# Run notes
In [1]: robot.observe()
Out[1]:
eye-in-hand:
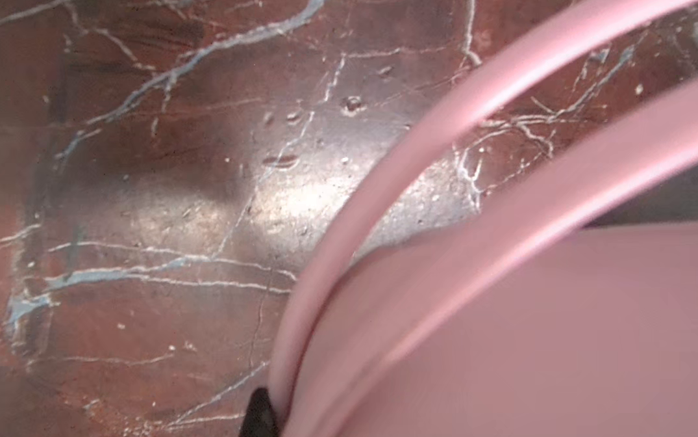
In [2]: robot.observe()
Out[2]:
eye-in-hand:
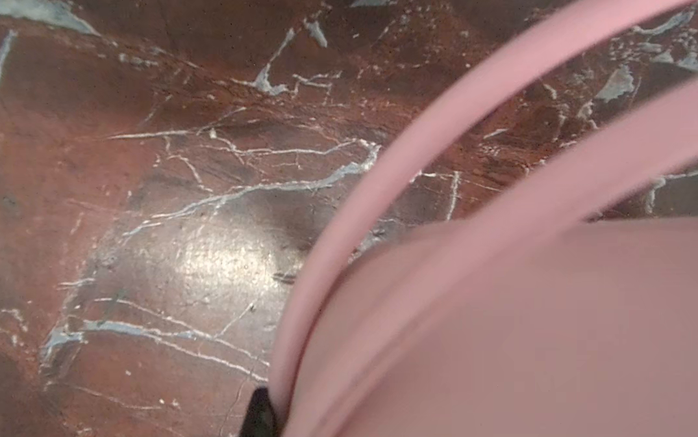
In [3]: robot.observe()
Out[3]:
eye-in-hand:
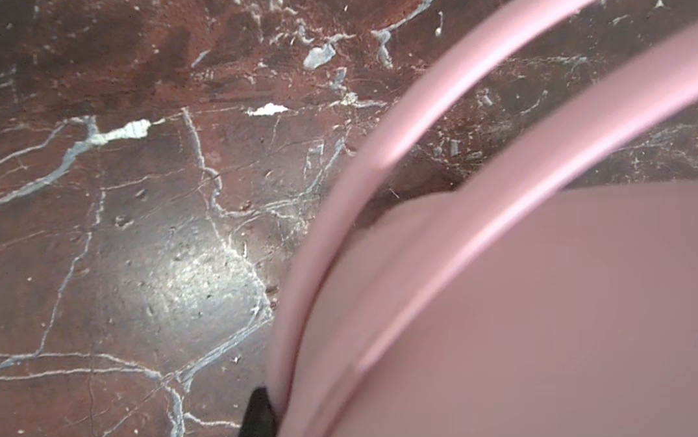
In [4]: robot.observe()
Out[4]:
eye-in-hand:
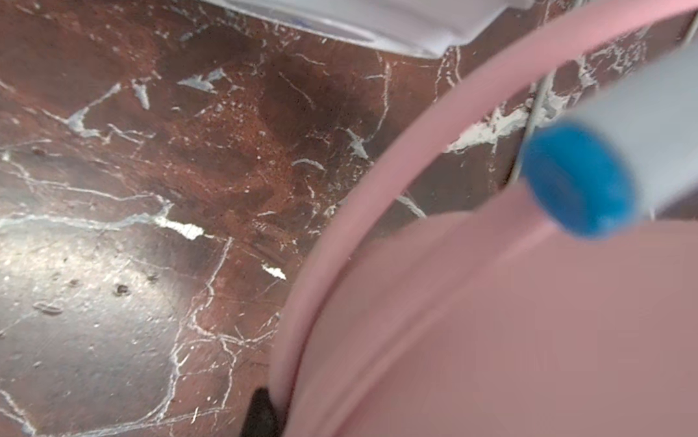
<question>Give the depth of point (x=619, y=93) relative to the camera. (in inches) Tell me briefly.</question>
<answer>1.9 inches.</answer>
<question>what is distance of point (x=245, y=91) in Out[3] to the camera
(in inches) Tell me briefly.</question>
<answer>About 6.2 inches from the camera.</answer>
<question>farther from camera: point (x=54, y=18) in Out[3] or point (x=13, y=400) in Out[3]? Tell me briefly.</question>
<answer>Probably point (x=13, y=400) in Out[3].</answer>
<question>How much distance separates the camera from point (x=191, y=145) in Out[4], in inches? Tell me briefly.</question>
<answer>Estimated at 6.1 inches.</answer>
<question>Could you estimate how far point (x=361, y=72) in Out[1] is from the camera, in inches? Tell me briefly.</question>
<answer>Depth: 4.8 inches.</answer>
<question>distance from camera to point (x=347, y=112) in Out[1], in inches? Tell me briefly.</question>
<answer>Roughly 4.9 inches.</answer>
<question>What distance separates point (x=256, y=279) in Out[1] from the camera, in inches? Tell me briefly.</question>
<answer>5.6 inches, roughly.</answer>
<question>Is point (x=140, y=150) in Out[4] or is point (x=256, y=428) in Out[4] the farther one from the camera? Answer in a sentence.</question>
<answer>Point (x=140, y=150) in Out[4] is the more distant one.</answer>
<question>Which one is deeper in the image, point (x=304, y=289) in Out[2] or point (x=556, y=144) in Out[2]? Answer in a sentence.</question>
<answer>Point (x=556, y=144) in Out[2] is farther.</answer>
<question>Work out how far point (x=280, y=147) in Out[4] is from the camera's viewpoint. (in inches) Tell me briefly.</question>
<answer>Roughly 7.1 inches.</answer>
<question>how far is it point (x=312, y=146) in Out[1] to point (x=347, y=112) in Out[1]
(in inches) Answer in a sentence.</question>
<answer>It comes to 0.5 inches.</answer>
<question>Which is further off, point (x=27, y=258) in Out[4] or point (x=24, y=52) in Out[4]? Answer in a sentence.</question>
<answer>The more distant is point (x=27, y=258) in Out[4].</answer>
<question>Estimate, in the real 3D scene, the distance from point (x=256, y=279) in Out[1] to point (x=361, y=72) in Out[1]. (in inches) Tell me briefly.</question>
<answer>Roughly 2.7 inches.</answer>
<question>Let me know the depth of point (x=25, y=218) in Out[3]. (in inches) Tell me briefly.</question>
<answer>5.6 inches.</answer>
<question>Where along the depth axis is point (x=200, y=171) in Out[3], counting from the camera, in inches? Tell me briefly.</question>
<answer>About 6.4 inches.</answer>
